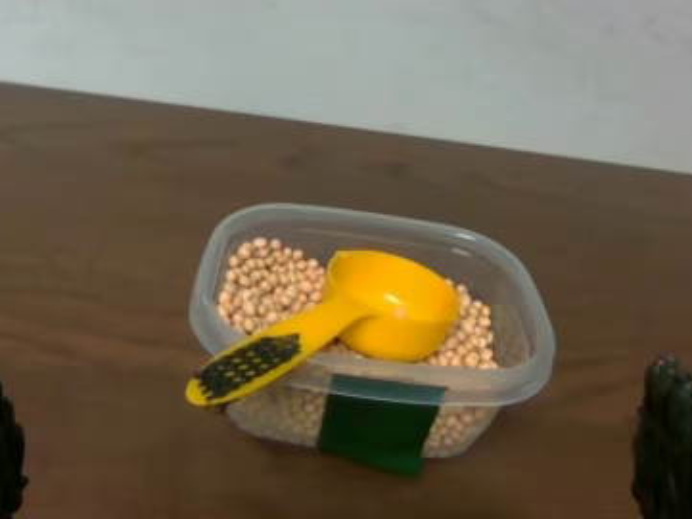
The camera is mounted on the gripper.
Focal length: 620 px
Query: Is the gripper going to be short of the scoop seen at (388, 309) even after moving 9.4 cm in the direction it points? Write 1 for yes and 0 for no.
Result: 1
Query: what sideways move puts the gripper in line with the scoop seen at (388, 309)? Report lengths in centimetres.
Result: right: 3.2 cm
